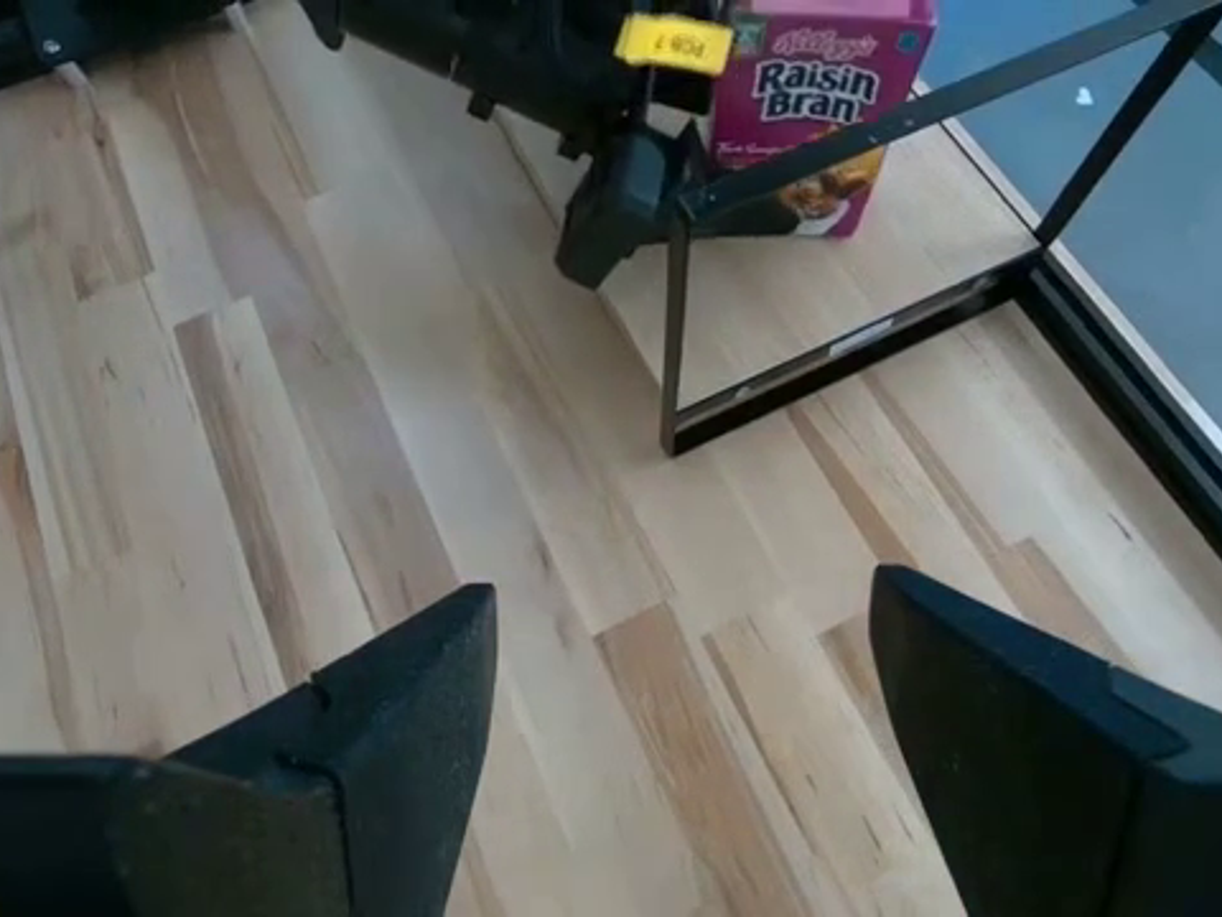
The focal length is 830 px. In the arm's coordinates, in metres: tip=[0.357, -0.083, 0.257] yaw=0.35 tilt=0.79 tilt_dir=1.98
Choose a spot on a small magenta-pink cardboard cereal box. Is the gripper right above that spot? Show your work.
Small magenta-pink cardboard cereal box: at (828, 54)
Where the gripper would land: (669, 767)
Offset right in the picture ≈ 0.060 m
Offset up in the picture ≈ 0.223 m
Picture right, in the arm's axes = (cos(yaw), sin(yaw)) = (cos(0.35), sin(0.35)) = (0.939, 0.343)
Picture up, in the arm's axes = (-sin(yaw), cos(yaw)) = (-0.343, 0.939)
Move = offset right · picture right + offset up · picture up = 0.060 · (0.939, 0.343) + 0.223 · (-0.343, 0.939) = (-0.020, 0.230) m
Target = tip + move = (0.357, -0.083) + (-0.020, 0.230) = (0.337, 0.147) m
Distance to move = √((-0.020)² + 0.230²) = 0.231 m
Lined up (within 0.02 m)? 0.231 ≥ 0.02, so no
